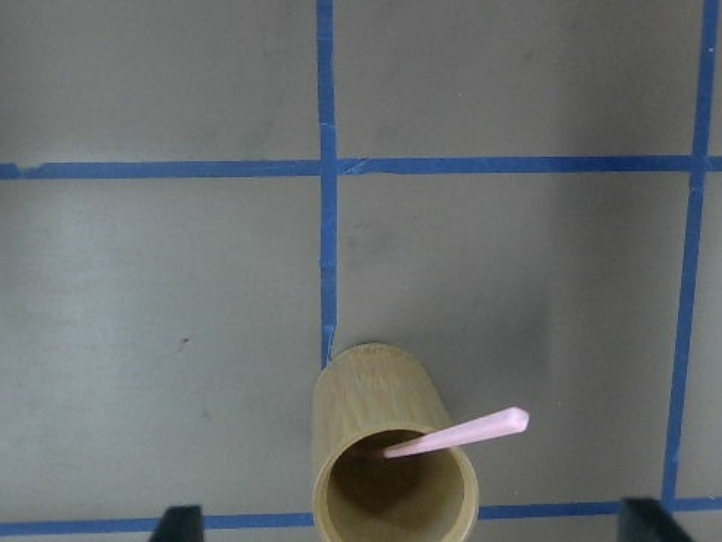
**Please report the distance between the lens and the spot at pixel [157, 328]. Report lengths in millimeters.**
~438 millimetres

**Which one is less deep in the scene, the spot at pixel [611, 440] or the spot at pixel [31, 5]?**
The spot at pixel [31, 5]

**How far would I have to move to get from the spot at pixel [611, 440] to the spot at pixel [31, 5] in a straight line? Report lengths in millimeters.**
~464 millimetres

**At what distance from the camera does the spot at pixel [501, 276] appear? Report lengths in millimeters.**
~443 millimetres

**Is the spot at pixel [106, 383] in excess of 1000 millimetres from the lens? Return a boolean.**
False

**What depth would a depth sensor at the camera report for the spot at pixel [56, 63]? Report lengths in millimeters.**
~403 millimetres

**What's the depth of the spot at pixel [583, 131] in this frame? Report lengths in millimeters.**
~426 millimetres

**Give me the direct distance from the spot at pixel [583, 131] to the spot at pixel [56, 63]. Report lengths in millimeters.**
~325 millimetres

